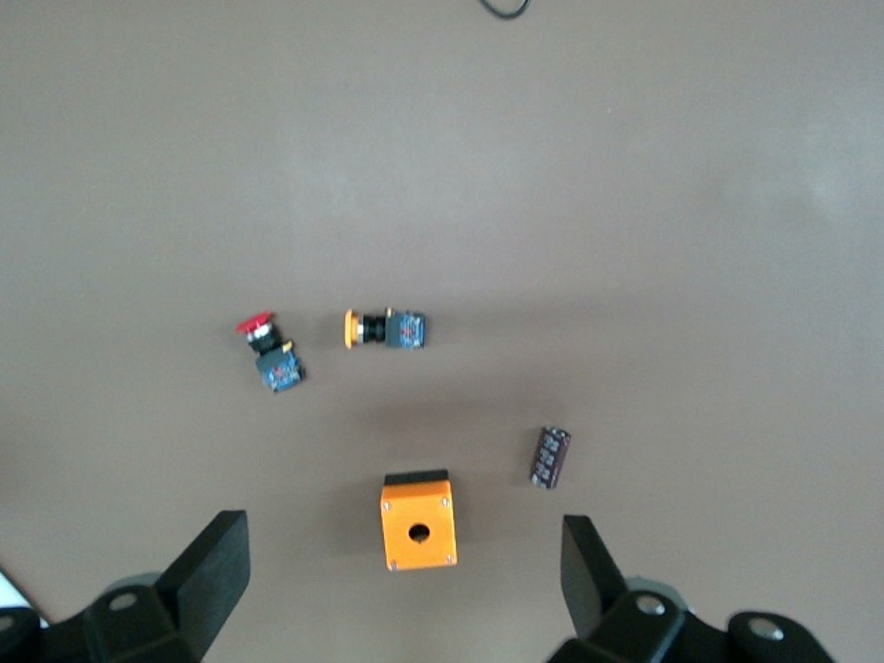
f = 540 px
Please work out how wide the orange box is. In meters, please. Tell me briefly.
0.071 meters wide.

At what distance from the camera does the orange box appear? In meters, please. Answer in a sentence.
Its depth is about 0.536 meters.

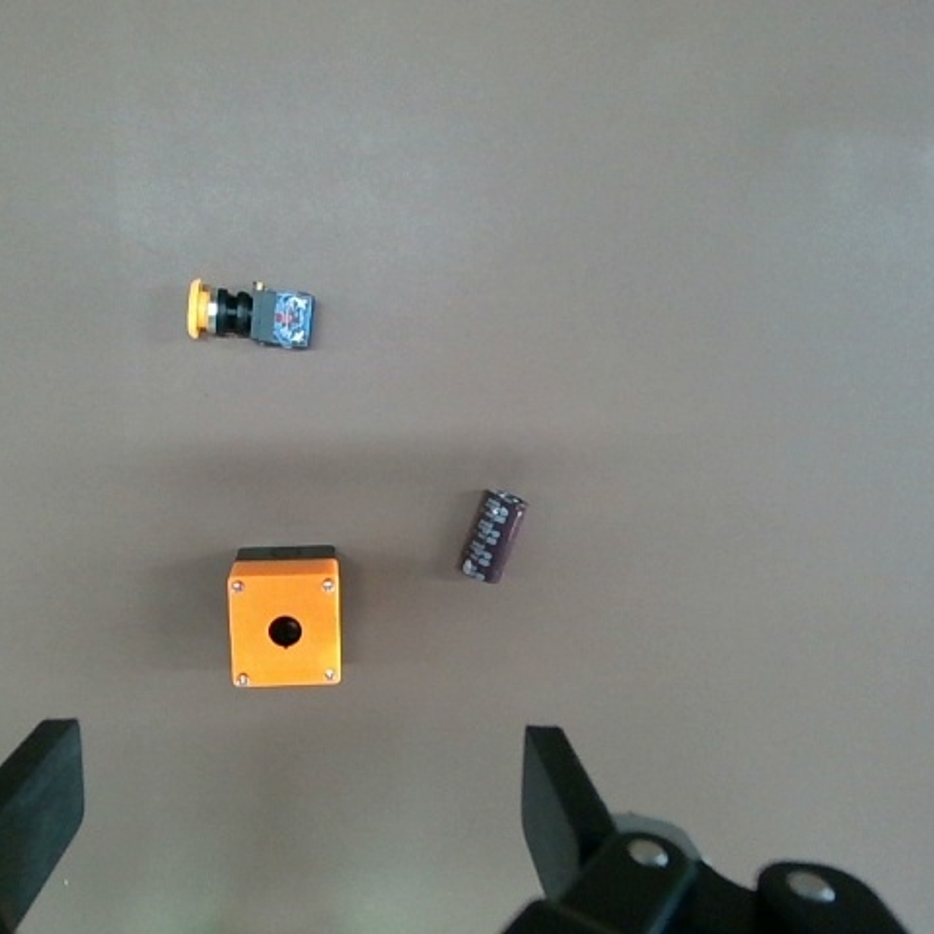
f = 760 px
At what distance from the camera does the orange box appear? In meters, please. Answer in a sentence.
Its depth is about 0.488 meters.

